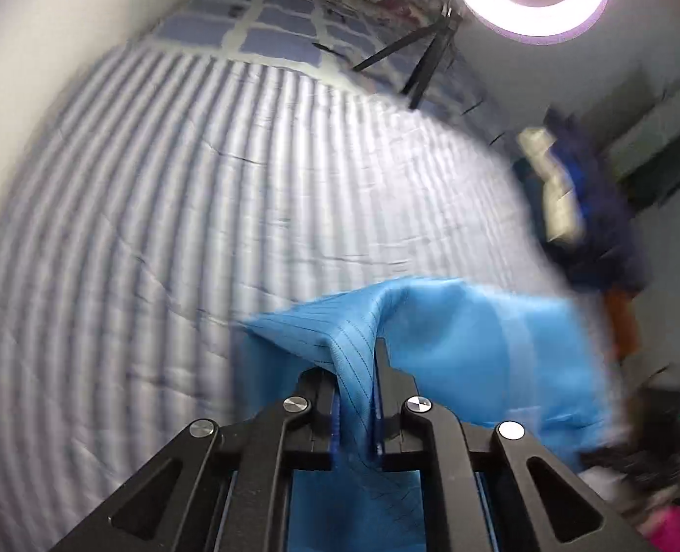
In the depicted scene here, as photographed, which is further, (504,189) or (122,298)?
(504,189)

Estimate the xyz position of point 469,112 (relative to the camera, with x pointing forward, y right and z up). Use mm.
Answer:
(612, 312, 400)

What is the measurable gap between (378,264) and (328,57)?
0.415 m

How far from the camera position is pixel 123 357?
145 millimetres

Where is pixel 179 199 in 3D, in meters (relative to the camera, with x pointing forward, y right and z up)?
(0.205, -0.125, 0.058)

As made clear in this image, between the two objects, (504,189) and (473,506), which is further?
(504,189)

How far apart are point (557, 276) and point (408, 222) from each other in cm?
32.6

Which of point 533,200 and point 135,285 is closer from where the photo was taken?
point 135,285

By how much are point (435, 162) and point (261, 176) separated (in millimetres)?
251

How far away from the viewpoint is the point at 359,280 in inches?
9.59

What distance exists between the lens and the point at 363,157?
0.317 metres

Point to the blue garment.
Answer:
[476, 351]

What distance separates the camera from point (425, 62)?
380 millimetres

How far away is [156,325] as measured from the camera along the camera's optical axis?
0.163 meters

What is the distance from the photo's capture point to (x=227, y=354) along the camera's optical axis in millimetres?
176

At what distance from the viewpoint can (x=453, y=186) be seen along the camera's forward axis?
1.236 ft

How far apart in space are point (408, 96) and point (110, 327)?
0.549 m

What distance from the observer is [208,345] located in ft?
0.568
